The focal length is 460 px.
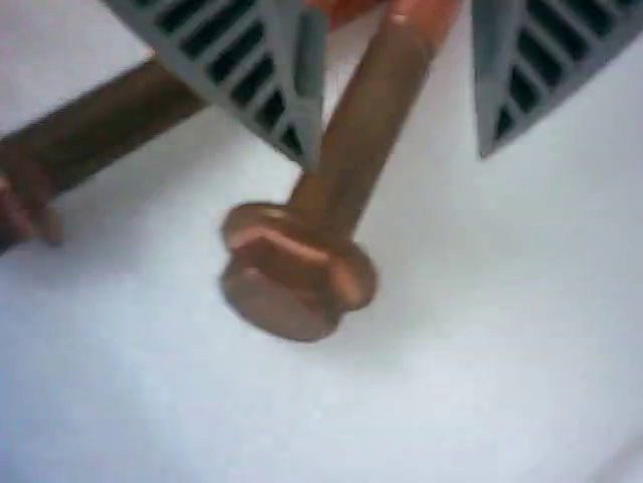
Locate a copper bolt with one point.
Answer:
[302, 273]

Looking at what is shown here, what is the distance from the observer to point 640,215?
0.14 m

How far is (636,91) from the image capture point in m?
0.12
